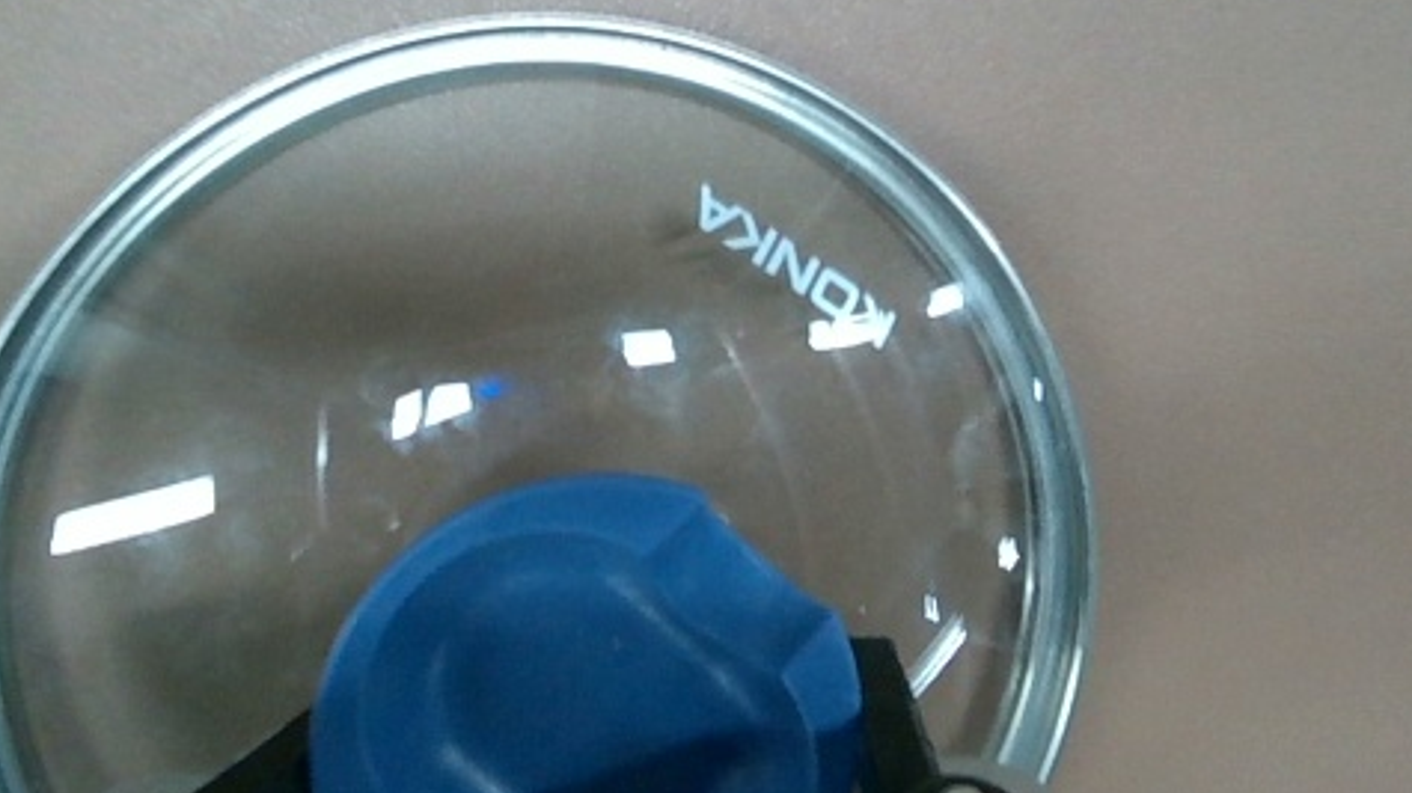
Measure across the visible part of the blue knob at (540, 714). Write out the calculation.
True size ≈ 5.7 cm
Edges: (313, 714), (860, 714)
Size in pixels = 860 − 313 = 547 px
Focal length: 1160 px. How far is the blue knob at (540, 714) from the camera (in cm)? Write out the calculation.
Depth = focal length × true size ÷ size in pixels = 1160 × 5.7 ÷ 547 = 12.1 cm
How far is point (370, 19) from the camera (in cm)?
17.6
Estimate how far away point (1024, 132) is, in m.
0.194
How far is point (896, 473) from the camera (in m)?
0.181
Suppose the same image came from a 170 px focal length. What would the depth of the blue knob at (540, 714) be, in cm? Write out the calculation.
Depth = focal length × true size ÷ size in pixels = 170 × 5.7 ÷ 547 = 1.8 cm
